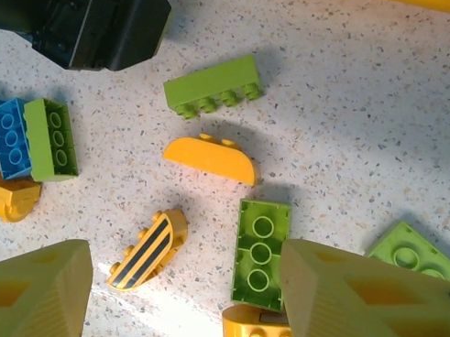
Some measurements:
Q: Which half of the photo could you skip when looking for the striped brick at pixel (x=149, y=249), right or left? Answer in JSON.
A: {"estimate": "right"}
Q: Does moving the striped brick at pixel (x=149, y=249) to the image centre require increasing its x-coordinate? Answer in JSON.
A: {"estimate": "yes"}
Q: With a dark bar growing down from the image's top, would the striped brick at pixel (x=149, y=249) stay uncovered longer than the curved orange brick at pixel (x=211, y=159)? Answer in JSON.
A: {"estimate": "yes"}
